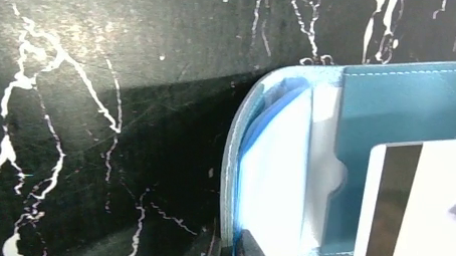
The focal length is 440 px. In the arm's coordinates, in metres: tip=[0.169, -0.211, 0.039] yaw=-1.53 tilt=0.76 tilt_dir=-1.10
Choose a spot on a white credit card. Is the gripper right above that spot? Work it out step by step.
White credit card: at (428, 177)
Where the gripper would land: (180, 198)
Offset right in the image ≈ 0.073 m
Offset up in the image ≈ 0.008 m
Image right, in the arm's axes = (cos(yaw), sin(yaw)) = (cos(-1.53), sin(-1.53)) = (0.041, -0.999)
Image up, in the arm's axes = (-sin(yaw), cos(yaw)) = (0.999, 0.041)
Move = offset right · image right + offset up · image up = 0.073 · (0.041, -0.999) + 0.008 · (0.999, 0.041) = (0.011, -0.073) m
New position = tip + move = (0.169, -0.211) + (0.011, -0.073) = (0.180, -0.284) m
Length of the move = √(0.011² + (-0.073)²) = 0.074 m
Lined up (within 0.02 m)? 0.074 ≥ 0.02, so no
